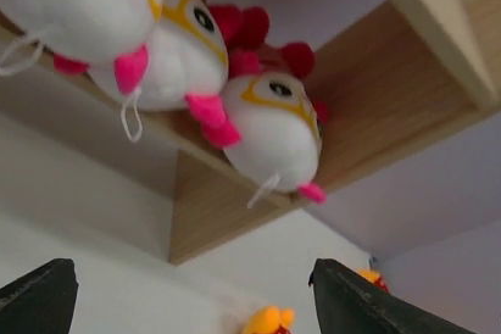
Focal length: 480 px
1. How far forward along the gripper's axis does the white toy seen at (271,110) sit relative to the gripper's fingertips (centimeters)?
About 23cm.
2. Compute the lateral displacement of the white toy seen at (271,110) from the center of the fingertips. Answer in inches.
It comes to 2in right.
